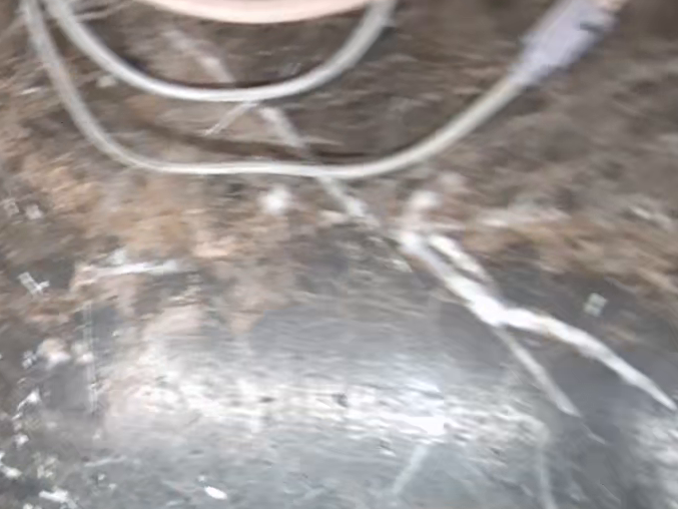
> Judging from the image, how far is the spot at pixel <426, 334> from the spot at pixel <172, 176>?
(A) 217 mm
(B) 89 mm
(C) 139 mm
(B)
> what depth is the spot at pixel <426, 334> at
(A) 217 mm
(B) 105 mm
(C) 449 mm
(A)
> What is the distance between the camera and the spot at pixel <172, 176>?
(A) 218 mm
(B) 117 mm
(A)
> Looking at this photo, what's the depth of the spot at pixel <223, 233>?
(A) 73 mm
(B) 42 mm
(C) 221 mm
(D) 127 mm
(C)
> Work out how far the spot at pixel <223, 233> is from the spot at pixel <230, 356>.
(A) 40 mm
(B) 23 mm
(A)
> Where along the depth axis is the spot at pixel <528, 508>, counting from the camera?
(A) 684 mm
(B) 1189 mm
(C) 393 mm
(D) 226 mm
(D)
